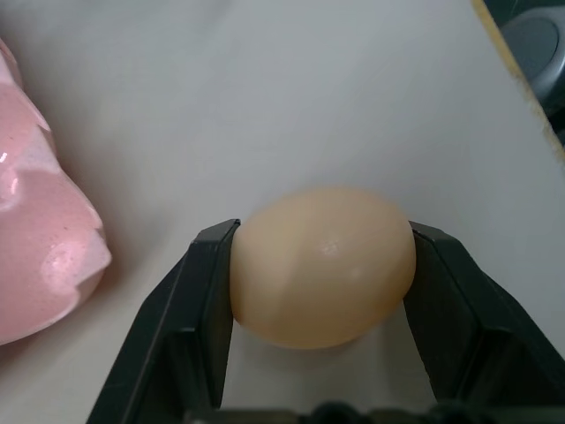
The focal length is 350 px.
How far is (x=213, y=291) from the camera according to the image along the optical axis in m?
0.068

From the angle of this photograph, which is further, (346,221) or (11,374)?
(11,374)

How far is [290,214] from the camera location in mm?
80

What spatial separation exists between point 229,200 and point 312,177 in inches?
1.14

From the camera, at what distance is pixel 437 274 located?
2.90 inches

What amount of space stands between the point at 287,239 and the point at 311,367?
0.037 metres

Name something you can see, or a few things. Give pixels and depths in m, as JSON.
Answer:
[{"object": "loose egg", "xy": [321, 266], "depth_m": 0.072}]

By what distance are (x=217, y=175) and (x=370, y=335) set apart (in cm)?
7.3

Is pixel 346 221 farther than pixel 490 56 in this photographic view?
No

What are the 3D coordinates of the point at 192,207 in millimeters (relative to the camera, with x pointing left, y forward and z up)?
(31, 120, 2)

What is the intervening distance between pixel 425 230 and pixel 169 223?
0.266ft

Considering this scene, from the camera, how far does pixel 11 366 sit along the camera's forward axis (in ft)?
0.350

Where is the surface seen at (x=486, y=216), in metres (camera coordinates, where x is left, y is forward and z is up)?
(-0.059, 0.099, -0.001)

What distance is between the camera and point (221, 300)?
0.073 m

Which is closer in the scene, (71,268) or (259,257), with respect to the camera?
(259,257)

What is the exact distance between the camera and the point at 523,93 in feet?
0.395

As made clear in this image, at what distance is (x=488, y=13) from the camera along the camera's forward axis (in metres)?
0.141

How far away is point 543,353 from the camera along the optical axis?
0.059 metres
